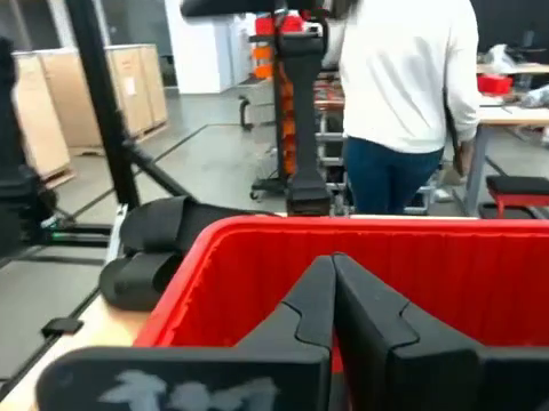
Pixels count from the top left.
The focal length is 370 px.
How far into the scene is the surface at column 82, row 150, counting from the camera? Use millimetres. 3998 millimetres
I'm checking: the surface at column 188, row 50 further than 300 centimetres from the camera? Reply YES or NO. YES
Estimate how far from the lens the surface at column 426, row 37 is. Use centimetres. 117.3 centimetres
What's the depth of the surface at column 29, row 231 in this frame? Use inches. 33.0 inches
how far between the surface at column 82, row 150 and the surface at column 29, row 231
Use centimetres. 354.1 centimetres
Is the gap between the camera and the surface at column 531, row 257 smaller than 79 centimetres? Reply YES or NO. YES
